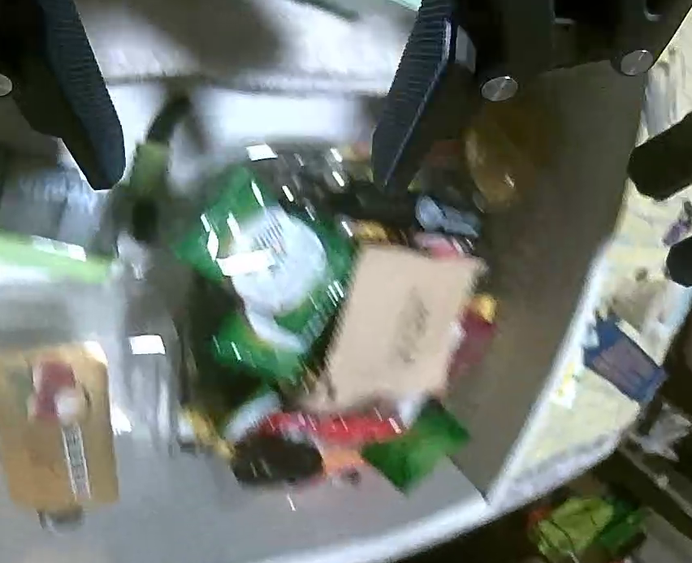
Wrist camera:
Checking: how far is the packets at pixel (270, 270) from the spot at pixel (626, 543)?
76.5 in.
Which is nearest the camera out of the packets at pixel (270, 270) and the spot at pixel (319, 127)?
The packets at pixel (270, 270).
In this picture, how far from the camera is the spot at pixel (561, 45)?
3.0 in.
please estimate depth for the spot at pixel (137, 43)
5.8 in.
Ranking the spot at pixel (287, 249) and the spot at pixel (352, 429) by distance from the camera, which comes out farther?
The spot at pixel (352, 429).
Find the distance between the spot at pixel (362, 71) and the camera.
7.5 in.
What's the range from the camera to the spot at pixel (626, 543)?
57.3 in.
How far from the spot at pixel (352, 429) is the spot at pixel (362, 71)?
5.8 in.
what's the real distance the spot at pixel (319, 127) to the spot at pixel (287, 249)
4.0 in.
